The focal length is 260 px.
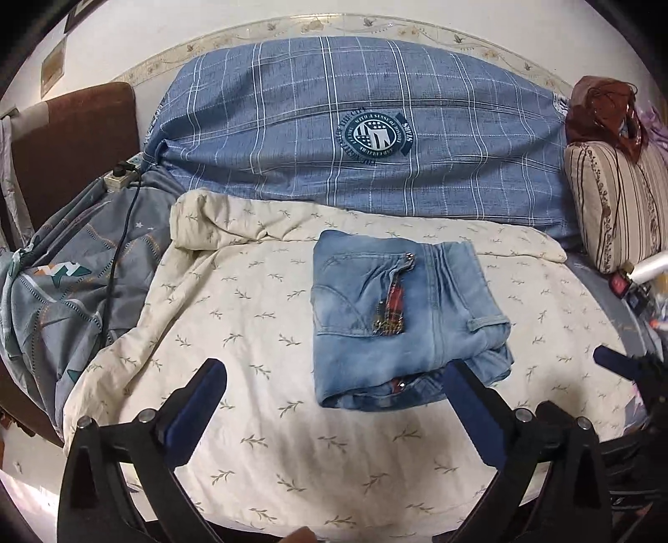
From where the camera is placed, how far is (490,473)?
0.16 m

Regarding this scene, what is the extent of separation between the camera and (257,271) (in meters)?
0.38

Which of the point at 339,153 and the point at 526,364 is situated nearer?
the point at 526,364

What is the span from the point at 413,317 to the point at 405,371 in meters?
0.05

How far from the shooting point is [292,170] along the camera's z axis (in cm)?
46.2

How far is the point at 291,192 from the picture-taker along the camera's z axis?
0.48m

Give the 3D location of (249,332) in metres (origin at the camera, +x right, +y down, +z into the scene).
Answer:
(-0.097, 0.054, 0.285)

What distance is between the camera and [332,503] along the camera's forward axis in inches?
6.24

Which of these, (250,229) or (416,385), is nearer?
(416,385)

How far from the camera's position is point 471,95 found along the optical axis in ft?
1.30

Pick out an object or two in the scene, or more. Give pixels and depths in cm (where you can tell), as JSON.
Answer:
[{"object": "black cable", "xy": [119, 250]}, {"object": "light-blue denim pants", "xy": [401, 317], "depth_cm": 22.8}, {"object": "grey patterned sheet", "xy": [62, 292]}, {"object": "beige striped cushion", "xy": [618, 200]}, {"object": "round crest", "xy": [367, 129], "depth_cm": 45.2}]

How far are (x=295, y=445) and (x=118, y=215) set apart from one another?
477 mm

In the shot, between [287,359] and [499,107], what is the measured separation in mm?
684

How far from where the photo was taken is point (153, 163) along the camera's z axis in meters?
0.45

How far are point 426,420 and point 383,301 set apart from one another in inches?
4.88

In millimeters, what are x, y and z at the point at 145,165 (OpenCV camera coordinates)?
(-450, -290, 440)

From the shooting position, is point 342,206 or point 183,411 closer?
point 183,411

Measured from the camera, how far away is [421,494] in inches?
6.27
